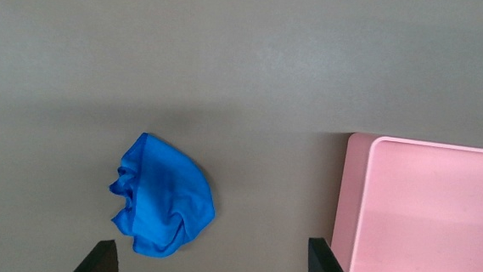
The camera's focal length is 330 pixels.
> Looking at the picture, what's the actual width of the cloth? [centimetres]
14.0 cm
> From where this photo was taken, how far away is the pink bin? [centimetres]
44.7 cm
